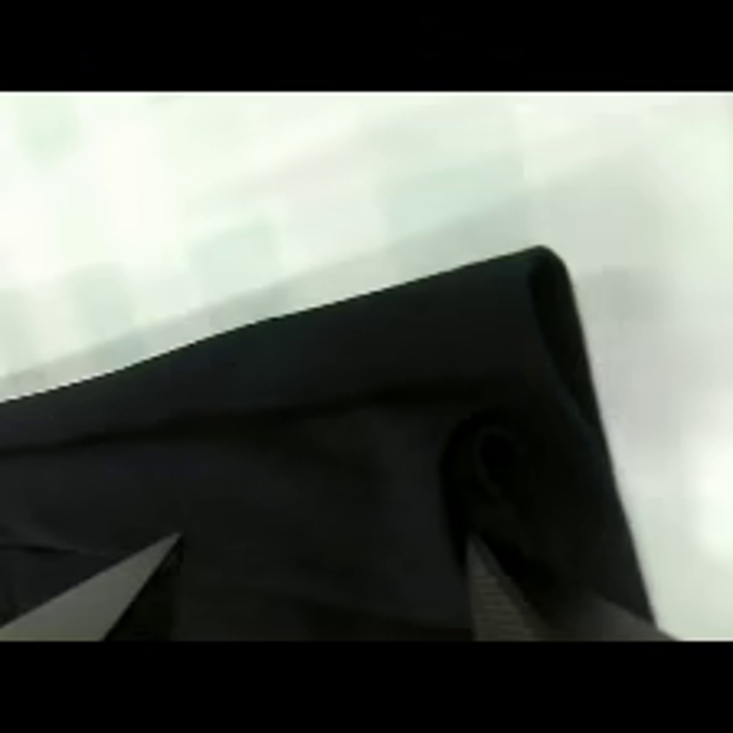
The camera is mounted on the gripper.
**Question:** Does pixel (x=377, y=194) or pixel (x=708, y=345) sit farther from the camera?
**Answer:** Given pixel (x=377, y=194) and pixel (x=708, y=345), the farther one from the lens is pixel (x=377, y=194).

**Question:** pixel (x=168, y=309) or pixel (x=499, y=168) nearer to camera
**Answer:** Between pixel (x=499, y=168) and pixel (x=168, y=309), the nearer to the camera turns out to be pixel (x=499, y=168).

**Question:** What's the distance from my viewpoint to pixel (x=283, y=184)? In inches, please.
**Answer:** The distance from the camera to pixel (x=283, y=184) is 8.2 inches.

